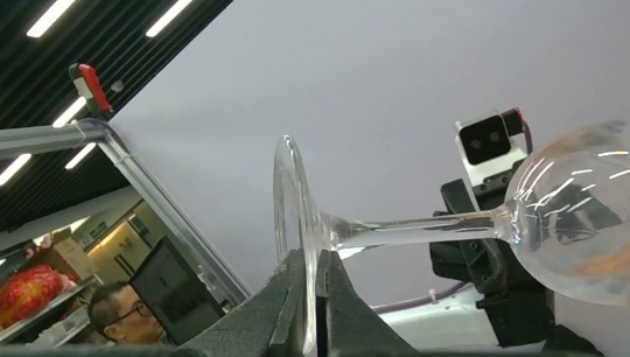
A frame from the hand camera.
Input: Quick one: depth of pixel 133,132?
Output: 95.8cm
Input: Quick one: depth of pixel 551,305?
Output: 49.1cm
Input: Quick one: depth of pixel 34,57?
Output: 283.0cm
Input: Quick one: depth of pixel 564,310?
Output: 88.8cm
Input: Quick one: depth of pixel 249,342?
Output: 7.9cm
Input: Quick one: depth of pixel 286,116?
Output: 90.7cm
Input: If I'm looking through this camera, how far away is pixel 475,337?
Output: 53.1cm
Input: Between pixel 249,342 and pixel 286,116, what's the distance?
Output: 84.0cm
